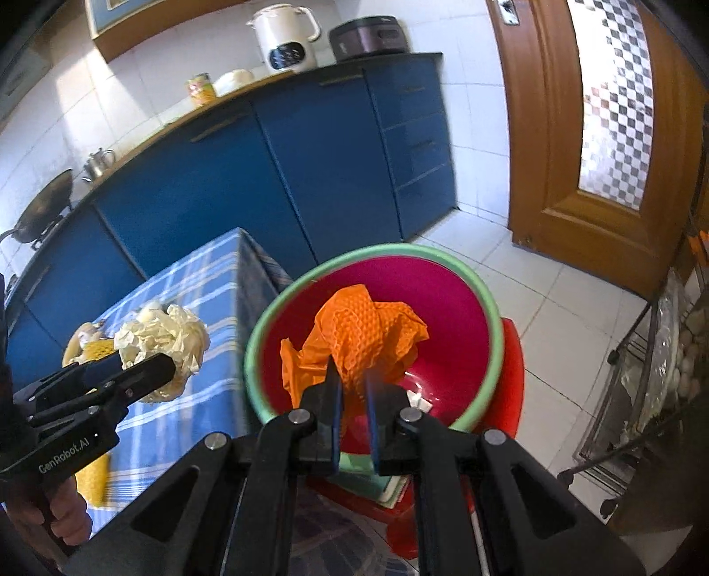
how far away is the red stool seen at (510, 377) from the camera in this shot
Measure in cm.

21.5 cm

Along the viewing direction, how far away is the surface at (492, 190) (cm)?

103.0 cm

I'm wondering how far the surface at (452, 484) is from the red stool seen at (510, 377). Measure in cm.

21.1 cm

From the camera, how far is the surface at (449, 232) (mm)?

1153 mm

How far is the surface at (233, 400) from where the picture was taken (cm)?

20.7 cm

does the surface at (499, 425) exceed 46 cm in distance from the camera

no

